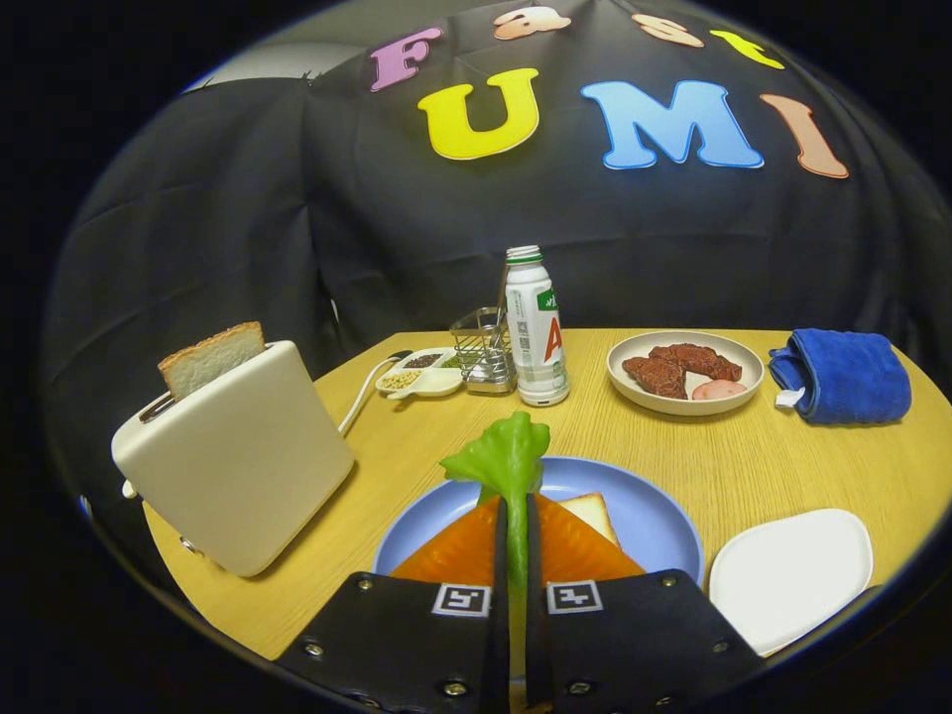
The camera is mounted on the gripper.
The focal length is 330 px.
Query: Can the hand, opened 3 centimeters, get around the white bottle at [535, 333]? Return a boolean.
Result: False
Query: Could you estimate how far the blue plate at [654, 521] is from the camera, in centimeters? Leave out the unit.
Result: 18
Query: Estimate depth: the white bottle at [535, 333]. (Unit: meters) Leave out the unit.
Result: 0.35
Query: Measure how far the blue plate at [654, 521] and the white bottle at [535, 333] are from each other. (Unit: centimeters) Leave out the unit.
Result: 24
